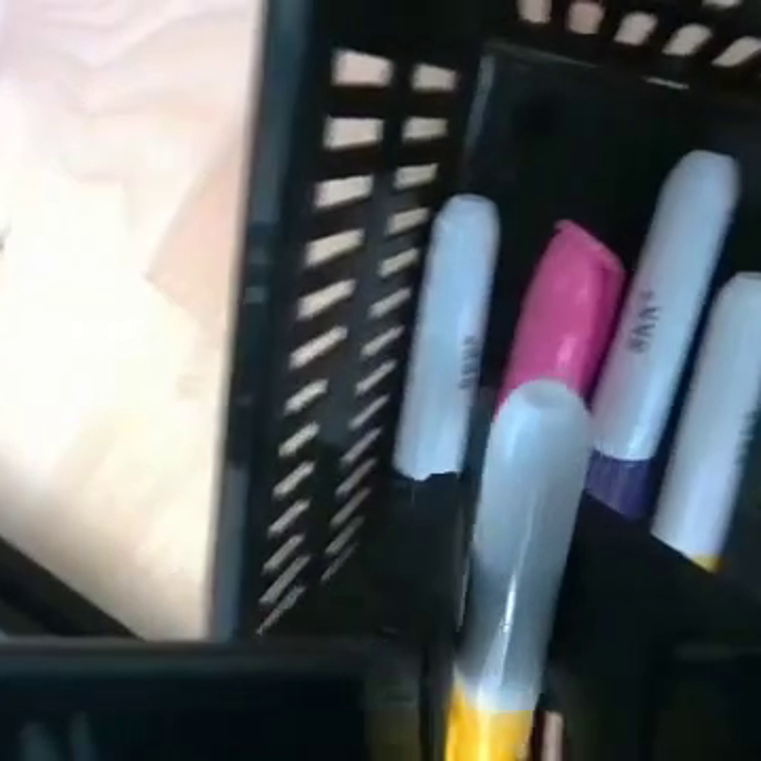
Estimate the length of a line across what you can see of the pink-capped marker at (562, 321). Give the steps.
Real size: about 1.4 cm
Opposite edges: (524, 310), (609, 335)
Apparent size = sqrt((609 - 524)^2 + (335 - 310)^2) = 89 px
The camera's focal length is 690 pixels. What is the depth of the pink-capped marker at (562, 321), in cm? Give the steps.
Depth = focal length * real size / apparent size = 690 * 1.4 / 89 = 10.9 cm
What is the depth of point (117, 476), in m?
0.161
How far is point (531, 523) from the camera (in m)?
0.078
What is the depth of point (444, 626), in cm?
6.5
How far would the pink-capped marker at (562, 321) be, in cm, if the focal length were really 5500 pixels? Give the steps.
Depth = focal length * real size / apparent size = 5500 * 1.4 / 89 = 86.5 cm
